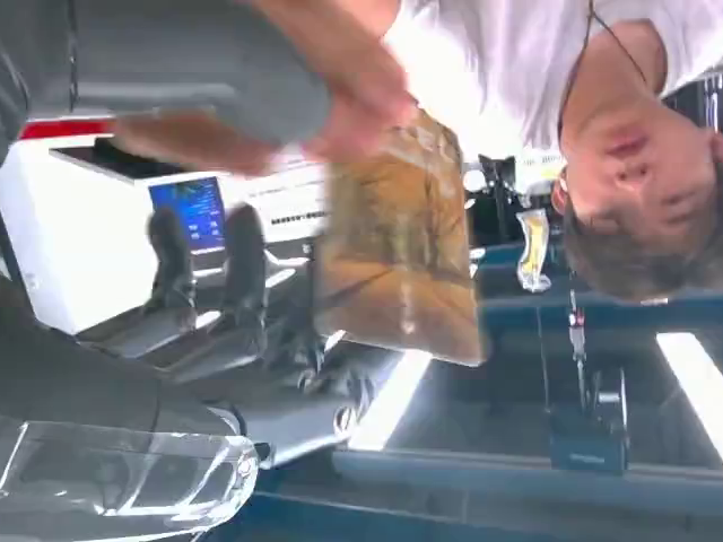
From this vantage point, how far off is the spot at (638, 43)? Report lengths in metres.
0.618 metres
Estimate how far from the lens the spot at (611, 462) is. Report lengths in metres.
1.813 metres
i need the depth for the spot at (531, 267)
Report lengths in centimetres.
182.8 centimetres
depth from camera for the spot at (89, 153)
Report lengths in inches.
47.5 inches
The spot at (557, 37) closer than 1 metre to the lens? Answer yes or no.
yes
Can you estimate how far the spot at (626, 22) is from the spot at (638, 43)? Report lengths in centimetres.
3.1 centimetres
